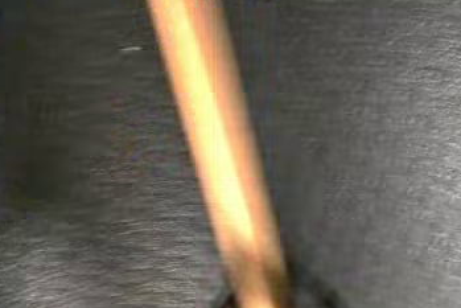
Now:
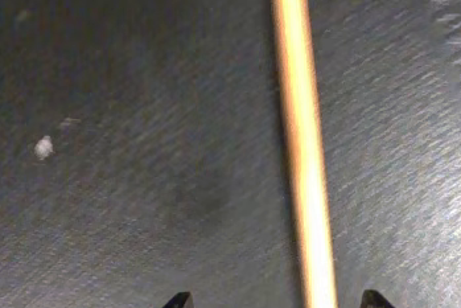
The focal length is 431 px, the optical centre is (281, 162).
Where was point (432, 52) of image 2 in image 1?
out of view
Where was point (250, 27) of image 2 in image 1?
out of view
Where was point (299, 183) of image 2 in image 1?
out of view
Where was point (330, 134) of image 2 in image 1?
out of view
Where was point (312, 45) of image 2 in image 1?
out of view
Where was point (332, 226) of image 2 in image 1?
out of view
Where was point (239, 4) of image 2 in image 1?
out of view
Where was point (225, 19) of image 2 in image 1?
out of view
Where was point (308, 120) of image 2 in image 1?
out of view
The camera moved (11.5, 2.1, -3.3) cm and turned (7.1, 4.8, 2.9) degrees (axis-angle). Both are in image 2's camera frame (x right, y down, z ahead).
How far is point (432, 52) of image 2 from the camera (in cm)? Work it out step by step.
Same point in image 1: out of view, so can't triangulate
Depth by eye ≈ 13.0 cm
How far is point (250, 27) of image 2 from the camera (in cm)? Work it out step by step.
Same point in image 1: out of view, so can't triangulate
Depth by eye ≈ 12.4 cm
